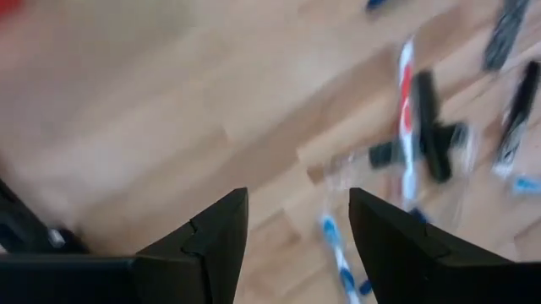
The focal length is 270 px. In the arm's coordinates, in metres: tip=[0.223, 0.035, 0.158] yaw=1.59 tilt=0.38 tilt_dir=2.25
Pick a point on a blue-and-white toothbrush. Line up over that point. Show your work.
Blue-and-white toothbrush: pixel (331, 231)
Where the gripper would land: (233, 156)
Error right in the image ≈ 0.103 m
Error up in the image ≈ -0.085 m
Image right, in the arm's axes = (cos(yaw), sin(yaw)) = (cos(1.59), sin(1.59)) = (-0.019, 1.000)
Image up, in the arm's axes = (-sin(yaw), cos(yaw)) = (-1.000, -0.019)
Move = error right * image right + error up * image up = 0.103 * (-0.019, 1.000) + (-0.085) * (-1.000, -0.019) = (0.083, 0.105) m
New position = tip + move = (0.223, 0.035) + (0.083, 0.105) = (0.306, 0.140) m
Distance to move = sqrt(0.083^2 + 0.105^2) = 0.134 m
Already lined up (within 0.02 m)? 0.134 >= 0.02, so no
